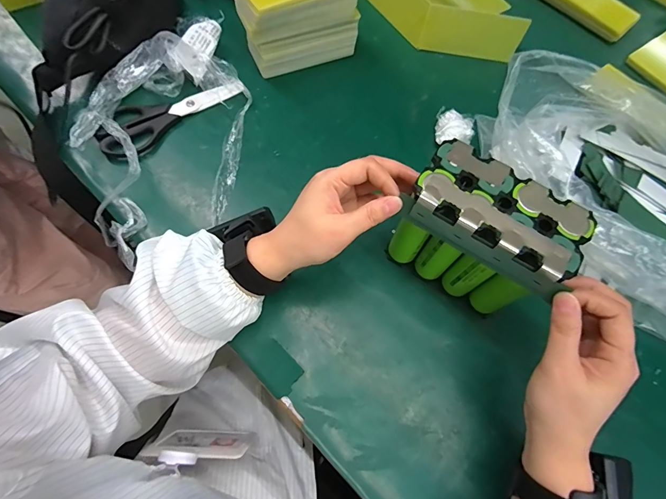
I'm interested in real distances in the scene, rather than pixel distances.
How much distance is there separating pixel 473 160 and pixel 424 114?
22.8 centimetres

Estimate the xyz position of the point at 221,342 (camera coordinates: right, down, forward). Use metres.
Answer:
(-0.107, 0.090, 0.350)

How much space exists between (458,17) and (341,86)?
0.19 meters

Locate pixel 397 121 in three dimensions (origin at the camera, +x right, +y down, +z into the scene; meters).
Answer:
(0.089, -0.177, 0.486)

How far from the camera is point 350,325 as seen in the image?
379 mm

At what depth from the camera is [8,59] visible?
19.42 inches

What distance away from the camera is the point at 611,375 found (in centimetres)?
24.3

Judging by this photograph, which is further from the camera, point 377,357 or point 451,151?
point 377,357

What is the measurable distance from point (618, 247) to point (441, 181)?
0.21m

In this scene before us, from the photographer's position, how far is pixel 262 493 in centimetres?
38.4

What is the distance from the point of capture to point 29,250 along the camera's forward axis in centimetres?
64.4

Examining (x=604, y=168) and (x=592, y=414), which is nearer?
(x=592, y=414)

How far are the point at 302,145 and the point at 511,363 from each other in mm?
356

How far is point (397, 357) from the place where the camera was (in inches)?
14.38

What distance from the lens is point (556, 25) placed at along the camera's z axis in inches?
22.81

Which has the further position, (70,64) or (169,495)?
(70,64)

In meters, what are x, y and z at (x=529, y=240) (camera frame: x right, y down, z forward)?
(0.148, -0.007, 0.263)

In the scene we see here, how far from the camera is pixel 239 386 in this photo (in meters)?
0.49

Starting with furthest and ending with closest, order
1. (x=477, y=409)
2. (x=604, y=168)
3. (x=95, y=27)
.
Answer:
1. (x=95, y=27)
2. (x=604, y=168)
3. (x=477, y=409)

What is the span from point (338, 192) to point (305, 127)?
21.7 cm

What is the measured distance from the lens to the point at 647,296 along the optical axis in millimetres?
358

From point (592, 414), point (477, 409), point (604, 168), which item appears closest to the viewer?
point (592, 414)

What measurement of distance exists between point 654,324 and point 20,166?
0.98 m
